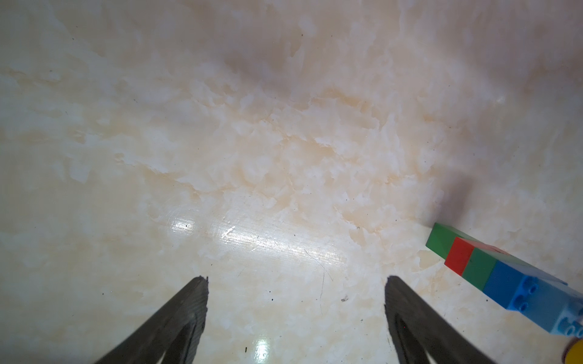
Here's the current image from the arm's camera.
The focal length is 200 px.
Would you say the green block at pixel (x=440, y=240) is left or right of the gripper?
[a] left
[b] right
b
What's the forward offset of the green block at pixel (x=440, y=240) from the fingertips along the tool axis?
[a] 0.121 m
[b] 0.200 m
a
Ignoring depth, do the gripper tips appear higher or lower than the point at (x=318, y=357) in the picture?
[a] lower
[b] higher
b
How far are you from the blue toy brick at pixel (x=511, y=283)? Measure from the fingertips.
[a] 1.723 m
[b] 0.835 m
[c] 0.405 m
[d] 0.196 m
d
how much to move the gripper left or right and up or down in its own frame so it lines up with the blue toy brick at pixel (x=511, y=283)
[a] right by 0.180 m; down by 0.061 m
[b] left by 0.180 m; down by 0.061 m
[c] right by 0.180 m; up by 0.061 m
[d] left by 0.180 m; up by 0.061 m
a
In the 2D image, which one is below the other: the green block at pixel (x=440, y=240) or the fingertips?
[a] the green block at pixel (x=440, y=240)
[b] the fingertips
b
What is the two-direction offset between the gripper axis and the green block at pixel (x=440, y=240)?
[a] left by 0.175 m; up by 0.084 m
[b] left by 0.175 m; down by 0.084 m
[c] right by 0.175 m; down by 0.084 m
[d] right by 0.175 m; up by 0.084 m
c
